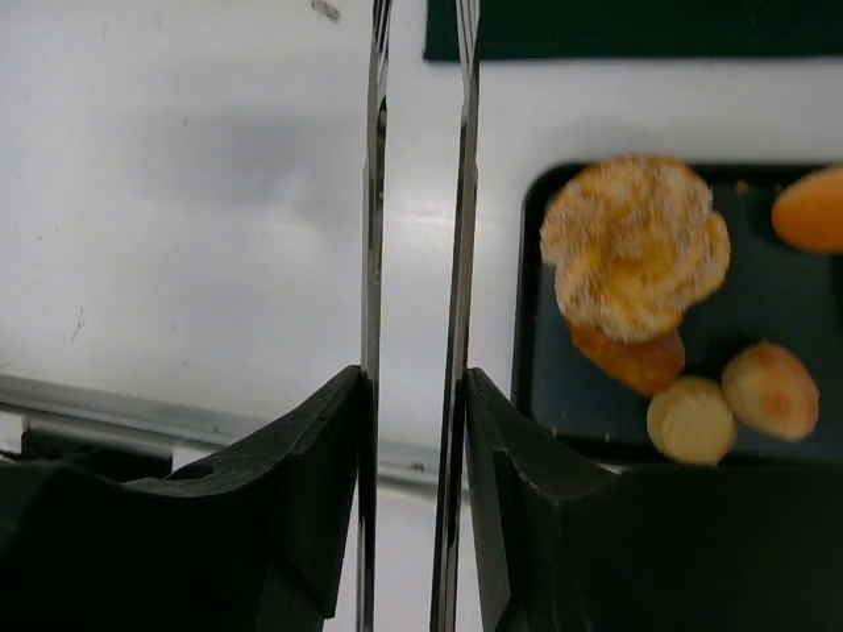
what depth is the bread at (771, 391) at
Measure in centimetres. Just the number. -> 35.1
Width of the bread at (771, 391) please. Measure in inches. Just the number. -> 2.2
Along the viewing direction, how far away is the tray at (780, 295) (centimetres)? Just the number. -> 39.0
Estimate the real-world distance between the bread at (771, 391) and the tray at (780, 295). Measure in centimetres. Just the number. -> 8.4
